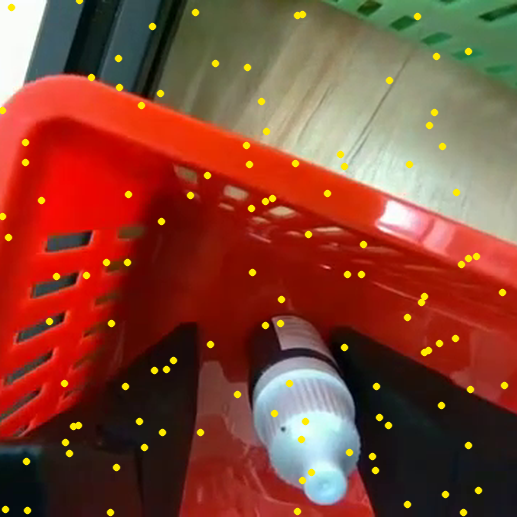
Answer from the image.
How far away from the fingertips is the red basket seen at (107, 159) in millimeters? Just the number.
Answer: 61
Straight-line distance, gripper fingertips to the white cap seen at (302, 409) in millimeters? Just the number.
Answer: 38
